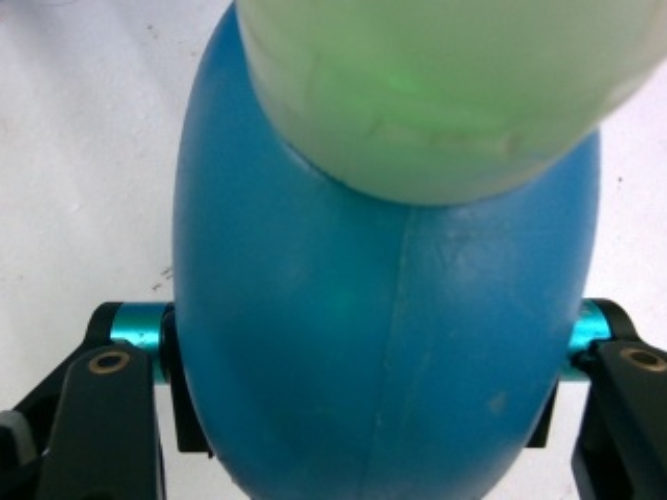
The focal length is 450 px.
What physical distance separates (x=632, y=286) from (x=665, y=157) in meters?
0.077

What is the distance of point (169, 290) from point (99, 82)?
12.5cm

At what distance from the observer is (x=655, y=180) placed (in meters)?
0.248

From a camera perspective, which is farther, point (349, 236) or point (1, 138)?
point (1, 138)

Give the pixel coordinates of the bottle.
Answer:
(378,344)

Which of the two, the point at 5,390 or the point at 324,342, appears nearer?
the point at 324,342

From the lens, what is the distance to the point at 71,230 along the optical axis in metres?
0.211

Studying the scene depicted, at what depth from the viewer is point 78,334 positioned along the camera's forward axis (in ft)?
0.648

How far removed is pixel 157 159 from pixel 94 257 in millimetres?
58

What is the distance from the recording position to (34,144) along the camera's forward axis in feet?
0.729

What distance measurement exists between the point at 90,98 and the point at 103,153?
1.35 inches

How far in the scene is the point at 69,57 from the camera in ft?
0.783

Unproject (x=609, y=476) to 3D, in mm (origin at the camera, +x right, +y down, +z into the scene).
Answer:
(40, 33, 69)

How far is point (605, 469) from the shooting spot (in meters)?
0.070

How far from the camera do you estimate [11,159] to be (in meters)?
0.219

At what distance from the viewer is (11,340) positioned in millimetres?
194

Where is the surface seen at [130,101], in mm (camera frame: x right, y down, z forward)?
(-109, -80, 234)

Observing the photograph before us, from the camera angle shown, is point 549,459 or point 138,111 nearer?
point 549,459
